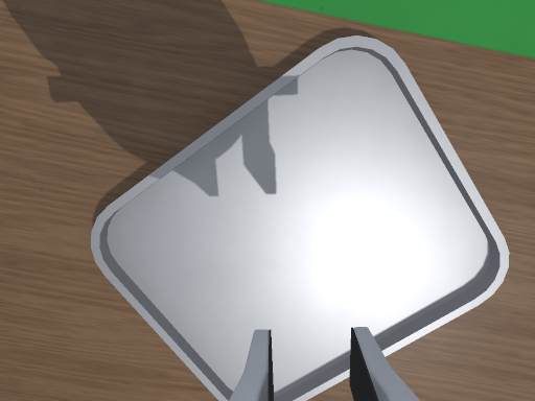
Prompt: left or right of the jaws: point [261, 88]
Format: JSON
Response: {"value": "left"}

Prompt: Identify whether point [374, 301] is left or right of the gripper in the image. Format: JSON
Response: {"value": "right"}

Prompt: Can you tell me the distance from the gripper's fingers to the tray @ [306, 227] (meters)? Format: JSON
Response: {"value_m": 0.100}

Prompt: Work out where to send the fingers, relative to themselves, to reach point [26, 369]. (in meters) Format: JSON Count right and down and forward as positive.
Response: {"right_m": -0.187, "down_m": 0.098, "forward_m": 0.099}

Prompt: How much reach is still needed along the approach axis to get level with point [374, 301] (meters)? Format: JSON
Response: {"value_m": 0.098}

